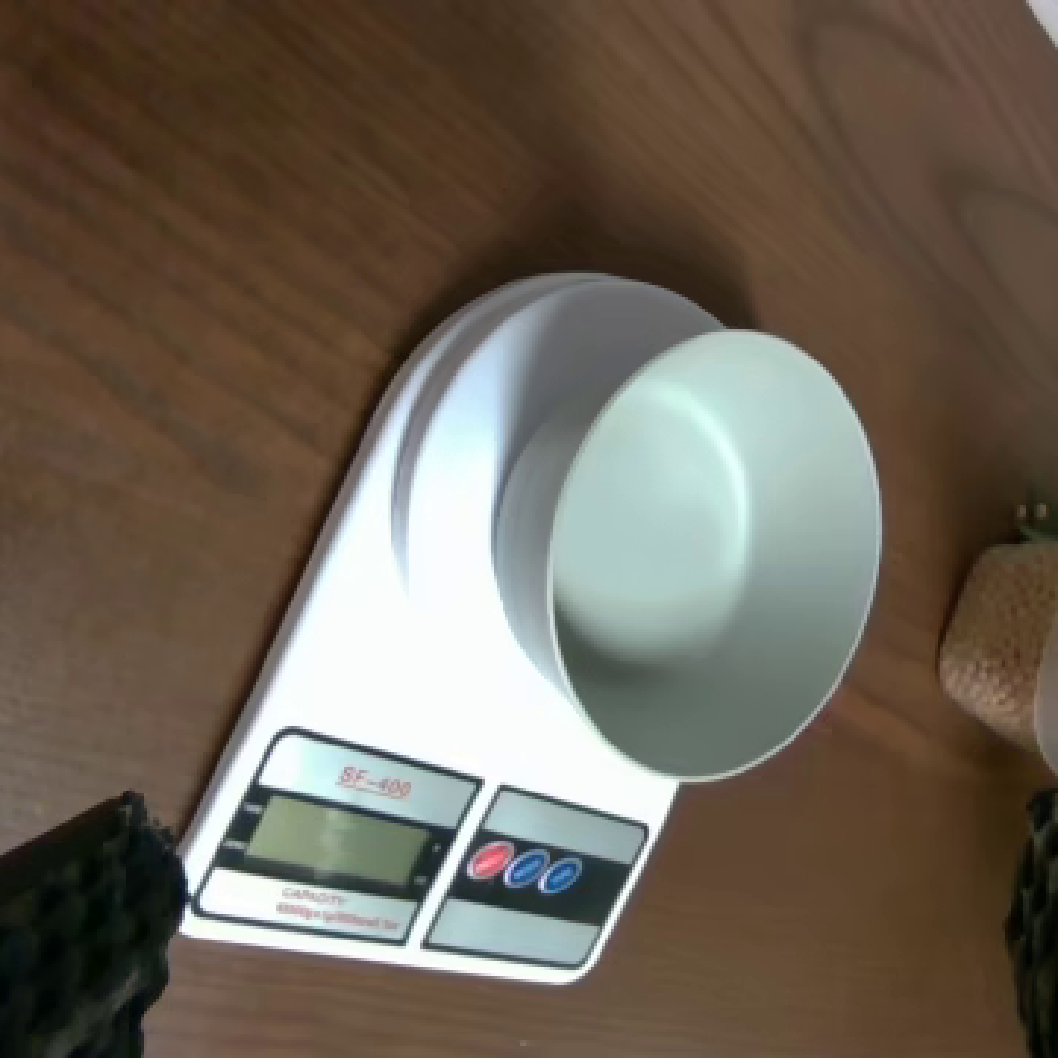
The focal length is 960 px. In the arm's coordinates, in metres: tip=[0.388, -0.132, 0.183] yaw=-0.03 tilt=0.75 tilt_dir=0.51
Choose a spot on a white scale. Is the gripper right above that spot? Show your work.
White scale: at (430, 821)
Where the gripper would land: (138, 598)
Gap right in the picture ≈ 0.073 m
Gap up in the picture ≈ -0.071 m
Picture right, in the arm's axes = (cos(yaw), sin(yaw)) = (cos(-0.03), sin(-0.03)) = (1.000, -0.030)
Picture up, in the arm's axes = (-sin(yaw), cos(yaw)) = (0.030, 1.000)
Move = gap right * picture right + gap up * picture up = 0.073 * (1.000, -0.030) + (-0.071) * (0.030, 1.000) = (0.071, -0.073) m
New position = tip + move = (0.388, -0.132) + (0.071, -0.073) = (0.459, -0.205) m
Length of the move = sqrt(0.071^2 + (-0.073)^2) = 0.102 m
Lined up (within 0.02 m)? 0.102 >= 0.02, so no
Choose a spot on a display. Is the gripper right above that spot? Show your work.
Display: at (324, 839)
Where the gripper would land: (138, 598)
Gap right in the picture ≈ 0.042 m
Gap up in the picture ≈ -0.069 m
Picture right, in the arm's axes = (cos(yaw), sin(yaw)) = (cos(-0.03), sin(-0.03)) = (1.000, -0.030)
Picture up, in the arm's axes = (-sin(yaw), cos(yaw)) = (0.030, 1.000)
Move = gap right * picture right + gap up * picture up = 0.042 * (1.000, -0.030) + (-0.069) * (0.030, 1.000) = (0.040, -0.070) m
New position = tip + move = (0.388, -0.132) + (0.040, -0.070) = (0.428, -0.202) m
Length of the move = sqrt(0.040^2 + (-0.070)^2) = 0.081 m
Lined up (within 0.02 m)? 0.081 >= 0.02, so no
